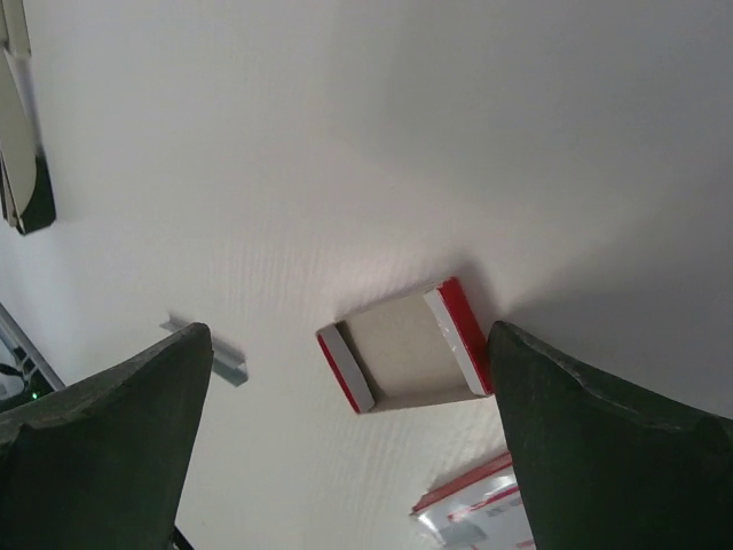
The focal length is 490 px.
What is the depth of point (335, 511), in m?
0.257
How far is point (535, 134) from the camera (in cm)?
12.3
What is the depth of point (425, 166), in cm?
14.7
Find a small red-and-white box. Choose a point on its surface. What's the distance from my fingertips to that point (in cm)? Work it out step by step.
Where the fingertips would meet: at (349, 332), depth ≈ 14.9 cm
Small red-and-white box: at (403, 350), depth ≈ 18.0 cm
Ahead = object depth − fingertip depth = 18.0 − 14.9 = 3.1 cm
Right of the fingertips ≈ 1.9 cm
Down from the fingertips ≈ 1.0 cm
Total distance = √(ahead² + right² + down²) = √(3.1² + 1.9² + 1.0²) = 3.8 cm
